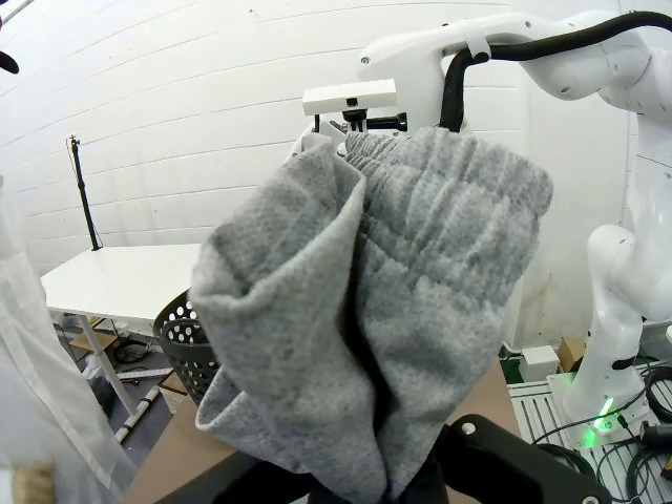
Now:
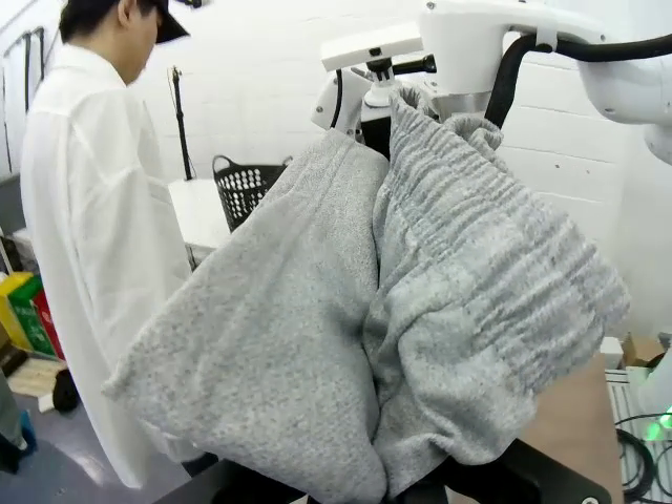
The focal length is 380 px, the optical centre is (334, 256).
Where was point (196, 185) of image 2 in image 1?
[105, 254]
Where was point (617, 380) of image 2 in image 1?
[539, 392]
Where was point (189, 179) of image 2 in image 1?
[96, 248]
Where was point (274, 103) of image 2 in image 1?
[171, 164]
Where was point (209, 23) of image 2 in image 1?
[105, 89]
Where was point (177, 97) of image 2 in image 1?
[78, 166]
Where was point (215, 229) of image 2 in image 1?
[113, 296]
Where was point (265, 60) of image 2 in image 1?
[158, 121]
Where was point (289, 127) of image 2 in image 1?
[187, 186]
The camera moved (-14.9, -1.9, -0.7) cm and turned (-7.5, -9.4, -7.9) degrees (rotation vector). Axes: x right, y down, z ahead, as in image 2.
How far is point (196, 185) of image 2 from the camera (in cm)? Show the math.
Same point in image 1: (105, 254)
Lens distortion: too large to triangulate
Depth ≈ 165.6 cm
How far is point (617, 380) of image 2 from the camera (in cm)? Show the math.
Same point in image 1: (539, 392)
Lens distortion: too large to triangulate
Depth ≈ 70.8 cm
